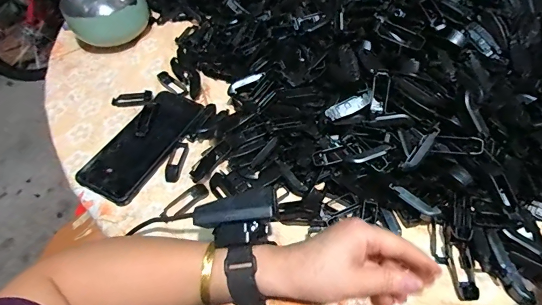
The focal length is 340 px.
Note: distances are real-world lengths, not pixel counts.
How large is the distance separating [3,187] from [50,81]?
3.593 feet

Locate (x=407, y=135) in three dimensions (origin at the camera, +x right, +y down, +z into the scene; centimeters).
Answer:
(15.1, -1.9, 36.9)

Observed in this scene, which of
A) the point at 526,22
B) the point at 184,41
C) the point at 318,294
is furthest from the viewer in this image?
the point at 184,41

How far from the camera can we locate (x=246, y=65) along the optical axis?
1.588 ft

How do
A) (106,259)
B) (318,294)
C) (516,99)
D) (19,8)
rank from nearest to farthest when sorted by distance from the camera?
(318,294) → (106,259) → (516,99) → (19,8)

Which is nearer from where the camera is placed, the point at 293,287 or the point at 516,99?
the point at 293,287

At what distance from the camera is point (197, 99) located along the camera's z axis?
1.571 feet

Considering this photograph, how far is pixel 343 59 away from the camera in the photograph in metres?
0.396

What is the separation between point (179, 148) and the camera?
0.427 meters

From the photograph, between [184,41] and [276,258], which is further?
[184,41]

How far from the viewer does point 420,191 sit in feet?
1.148

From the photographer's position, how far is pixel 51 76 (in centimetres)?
53.8

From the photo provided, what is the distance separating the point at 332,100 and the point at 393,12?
13.0cm

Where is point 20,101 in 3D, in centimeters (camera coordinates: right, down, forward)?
(-112.9, -23.0, 156.4)

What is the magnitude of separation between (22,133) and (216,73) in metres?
1.383

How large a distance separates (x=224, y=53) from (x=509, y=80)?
36.1 centimetres

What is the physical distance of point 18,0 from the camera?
1.782m

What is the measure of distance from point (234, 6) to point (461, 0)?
0.332m

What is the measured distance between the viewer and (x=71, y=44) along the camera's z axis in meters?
0.584

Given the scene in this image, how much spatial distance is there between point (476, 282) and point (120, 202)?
37.5 centimetres

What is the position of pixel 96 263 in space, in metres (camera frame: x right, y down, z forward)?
(-0.152, 0.097, 0.303)

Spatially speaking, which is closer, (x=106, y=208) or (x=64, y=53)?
(x=106, y=208)

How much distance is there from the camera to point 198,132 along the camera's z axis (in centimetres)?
43.0
